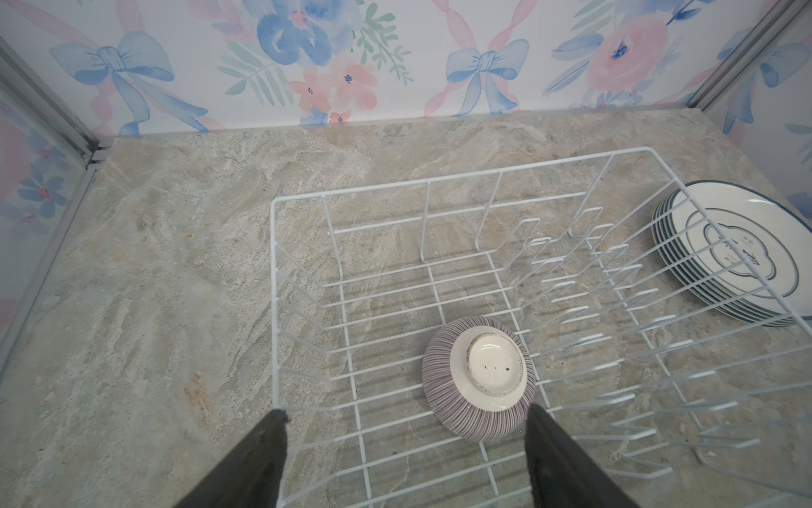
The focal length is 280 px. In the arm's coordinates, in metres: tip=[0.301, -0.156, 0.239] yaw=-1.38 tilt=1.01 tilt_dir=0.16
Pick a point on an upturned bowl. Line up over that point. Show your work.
Upturned bowl: pixel (479, 378)
Going straight down, the gripper lands at: (386, 439)
Offset right in the image ≈ 0.077 m
Offset up in the image ≈ 0.041 m
Image right, in the arm's axes = (cos(yaw), sin(yaw)) = (cos(-1.38), sin(-1.38)) = (0.190, -0.982)
Image up, in the arm's axes = (-sin(yaw), cos(yaw)) = (0.982, 0.190)
Move = offset right · image right + offset up · image up = 0.077 · (0.190, -0.982) + 0.041 · (0.982, 0.190) = (0.055, -0.068) m
Goal = tip + move = (0.301, -0.156) + (0.055, -0.068) = (0.356, -0.224) m
Distance to move = √(0.055² + (-0.068)²) = 0.087 m
Lined up already (within 0.02 m)? 0.087 ≥ 0.02, so no
